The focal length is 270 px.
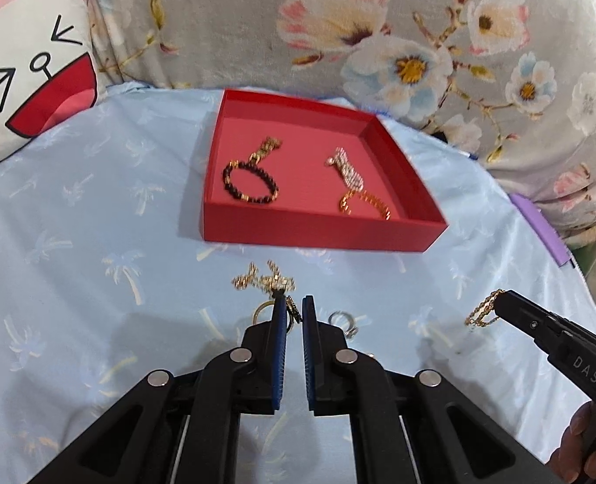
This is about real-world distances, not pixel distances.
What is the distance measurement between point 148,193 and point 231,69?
32.3 centimetres

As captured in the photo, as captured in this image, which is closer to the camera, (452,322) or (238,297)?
(238,297)

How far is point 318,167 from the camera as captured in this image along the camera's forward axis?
1.102ft

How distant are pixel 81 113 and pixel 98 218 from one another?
24.9 centimetres

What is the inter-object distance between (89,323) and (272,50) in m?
0.475

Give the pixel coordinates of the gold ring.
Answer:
[264,311]

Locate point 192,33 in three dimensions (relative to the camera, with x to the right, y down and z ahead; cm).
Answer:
(-18.1, -35.9, 33.6)

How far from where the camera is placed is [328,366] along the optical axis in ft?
0.245

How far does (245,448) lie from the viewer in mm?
122

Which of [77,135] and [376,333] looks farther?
[77,135]

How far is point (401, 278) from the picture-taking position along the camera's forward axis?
252 millimetres

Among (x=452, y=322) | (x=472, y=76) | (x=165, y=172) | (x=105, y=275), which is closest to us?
(x=105, y=275)

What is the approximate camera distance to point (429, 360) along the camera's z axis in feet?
0.635

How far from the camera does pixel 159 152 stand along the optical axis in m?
0.280

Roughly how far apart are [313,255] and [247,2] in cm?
41.3

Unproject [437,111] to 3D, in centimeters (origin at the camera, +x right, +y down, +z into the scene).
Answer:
(30.7, -28.2, 48.1)

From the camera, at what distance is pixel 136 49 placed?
339 mm

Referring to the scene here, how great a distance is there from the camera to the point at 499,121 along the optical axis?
0.456 meters
